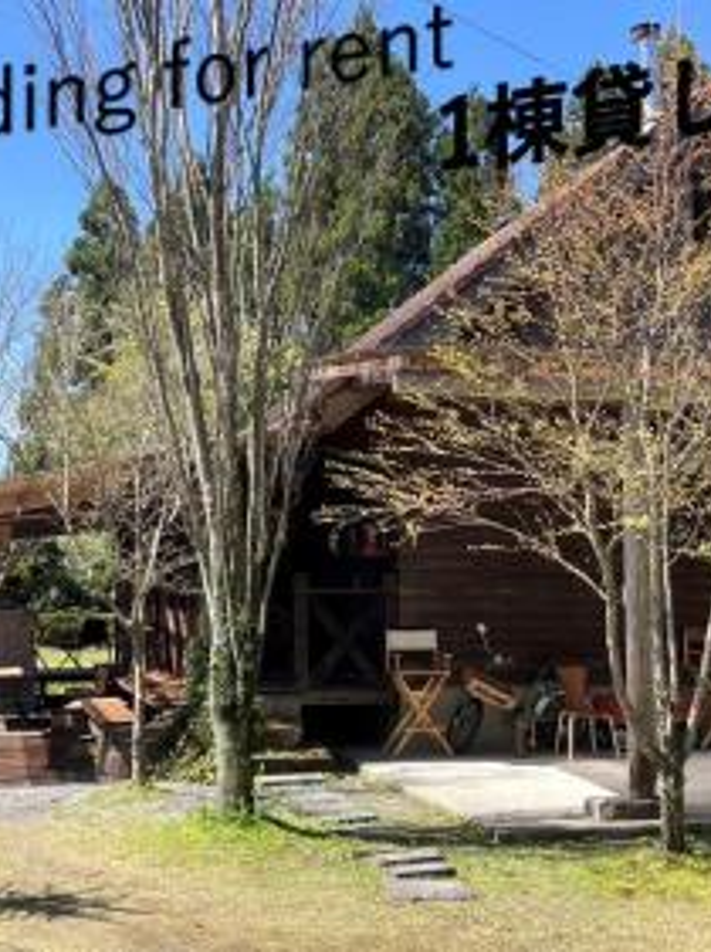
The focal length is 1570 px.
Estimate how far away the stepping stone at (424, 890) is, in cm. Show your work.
Opposite edges: (388, 890), (469, 890)
Real span ≈ 33.8 cm
Span in pixels = 469 − 388 = 81 px
Distance = focal length × real span ÷ span in pixels = 1570 × 33.8 ÷ 81 = 655.1 cm
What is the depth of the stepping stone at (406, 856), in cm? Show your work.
Opposite edges: (375, 861), (442, 853)
Real span ≈ 30.7 cm
Span in pixels = √((442 − 375)² + (861 − 853)²) = 67 px
Distance = focal length × real span ÷ span in pixels = 1570 × 30.7 ÷ 67 = 719.4 cm
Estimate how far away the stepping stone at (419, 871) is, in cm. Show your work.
Opposite edges: (389, 871), (457, 871)
Real span ≈ 29.8 cm
Span in pixels = 457 − 389 = 68 px
Distance = focal length × real span ÷ span in pixels = 1570 × 29.8 ÷ 68 = 688.0 cm
